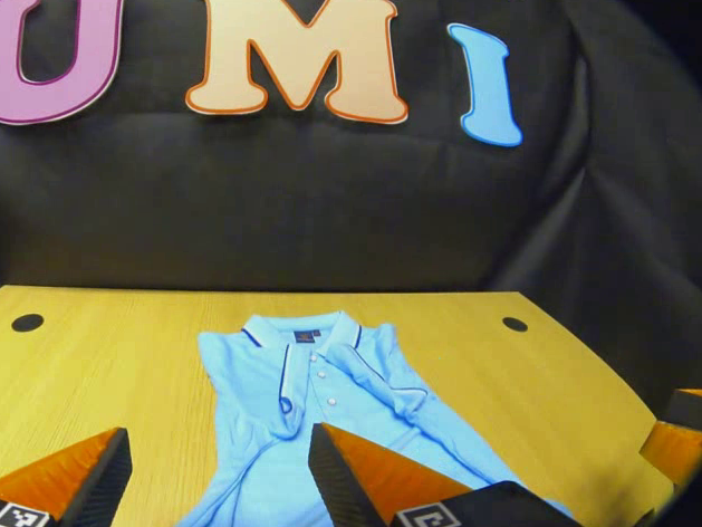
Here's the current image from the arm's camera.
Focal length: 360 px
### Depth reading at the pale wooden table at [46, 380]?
27.9 cm

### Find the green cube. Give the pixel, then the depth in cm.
can't see any green cube

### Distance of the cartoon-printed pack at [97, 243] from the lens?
not in view

